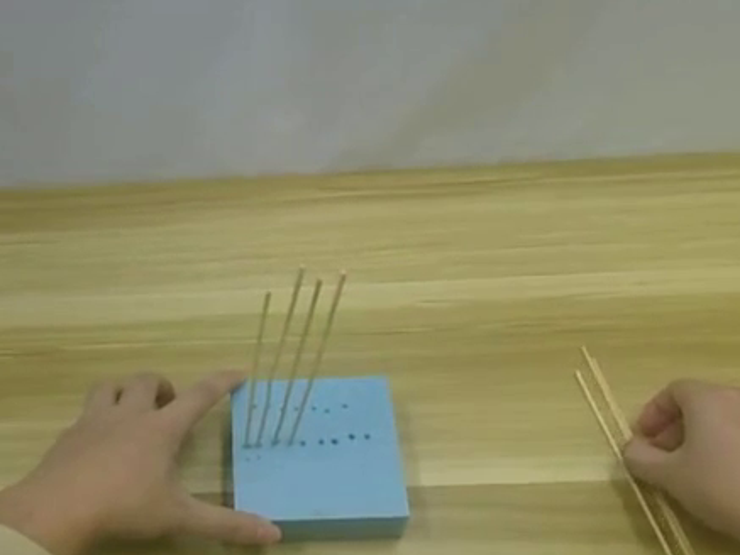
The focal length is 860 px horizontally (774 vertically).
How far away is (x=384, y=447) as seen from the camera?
51.5cm

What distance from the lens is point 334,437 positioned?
1.696ft

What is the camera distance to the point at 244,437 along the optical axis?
1.687ft

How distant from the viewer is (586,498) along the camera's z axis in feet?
1.83

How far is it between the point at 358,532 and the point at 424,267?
23.3 centimetres

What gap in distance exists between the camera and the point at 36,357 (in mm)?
583

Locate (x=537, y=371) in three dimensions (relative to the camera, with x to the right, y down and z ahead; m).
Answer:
(0.109, 0.070, 0.610)

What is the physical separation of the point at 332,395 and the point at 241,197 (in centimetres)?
22.9

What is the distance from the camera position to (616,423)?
0.59 metres

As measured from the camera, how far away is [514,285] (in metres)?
0.65

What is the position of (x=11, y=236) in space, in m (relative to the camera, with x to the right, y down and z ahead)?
(-0.277, -0.037, 0.637)

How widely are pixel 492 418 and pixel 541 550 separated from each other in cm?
9.4

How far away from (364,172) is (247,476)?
31.0 centimetres

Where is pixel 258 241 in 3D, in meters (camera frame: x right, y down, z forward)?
(-0.084, -0.031, 0.659)

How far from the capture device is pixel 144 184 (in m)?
0.69

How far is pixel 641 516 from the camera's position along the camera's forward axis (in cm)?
55.1

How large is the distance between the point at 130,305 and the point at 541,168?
0.34 metres
